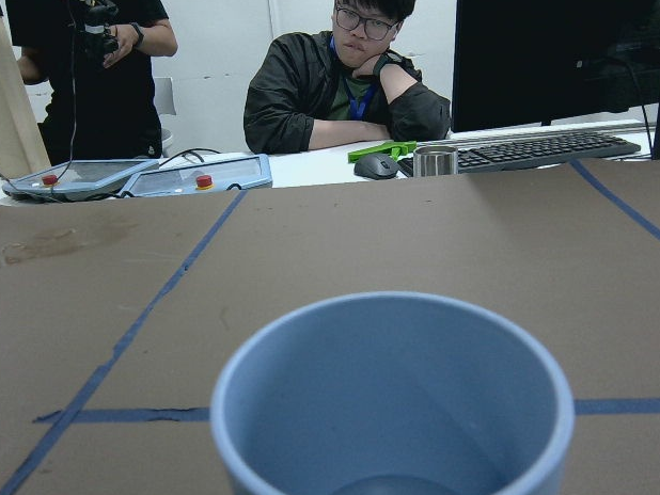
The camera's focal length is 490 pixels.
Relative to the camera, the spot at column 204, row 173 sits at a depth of 101.9 centimetres.
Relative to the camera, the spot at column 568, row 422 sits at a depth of 11.1 centimetres.
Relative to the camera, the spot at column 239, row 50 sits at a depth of 237.5 centimetres.
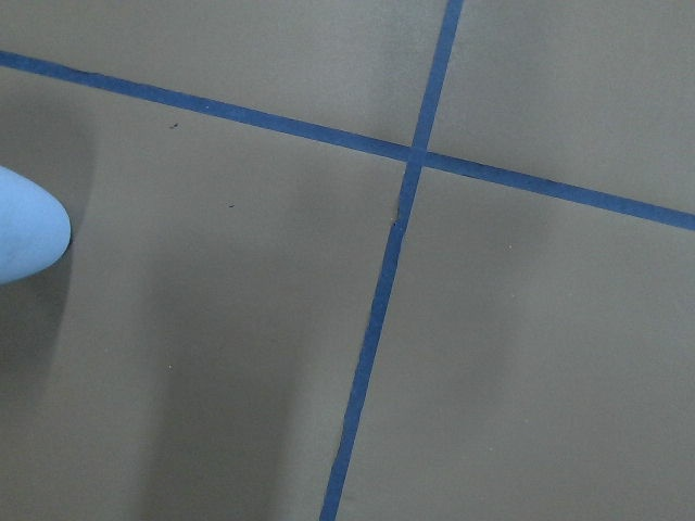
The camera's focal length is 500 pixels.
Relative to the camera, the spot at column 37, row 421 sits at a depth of 33.0 centimetres.
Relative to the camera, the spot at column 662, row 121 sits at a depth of 32.8 centimetres.
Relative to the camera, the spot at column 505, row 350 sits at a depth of 32.8 centimetres.
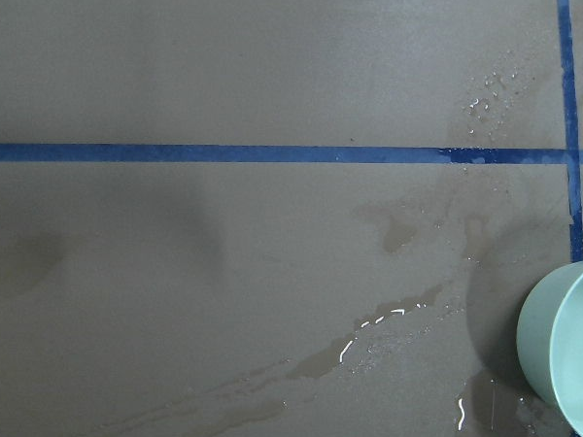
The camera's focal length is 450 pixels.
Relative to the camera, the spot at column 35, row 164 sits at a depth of 24.4 centimetres.
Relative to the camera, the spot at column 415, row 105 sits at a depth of 28.5 centimetres.
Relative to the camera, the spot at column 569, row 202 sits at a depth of 30.3 centimetres.
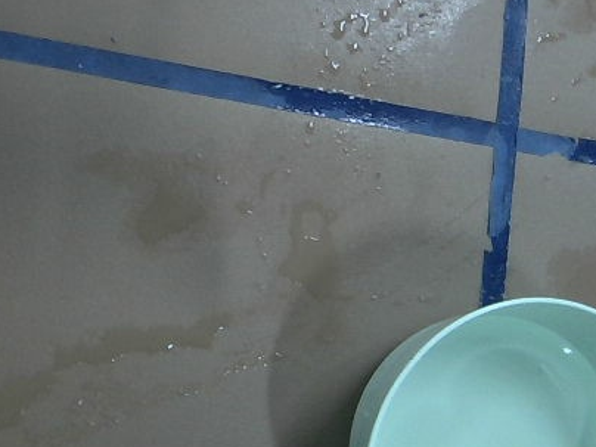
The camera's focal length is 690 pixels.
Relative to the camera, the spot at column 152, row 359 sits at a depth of 23.8 centimetres.
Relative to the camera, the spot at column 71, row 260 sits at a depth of 23.2 centimetres.
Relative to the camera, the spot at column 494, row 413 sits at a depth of 26.2 centimetres.
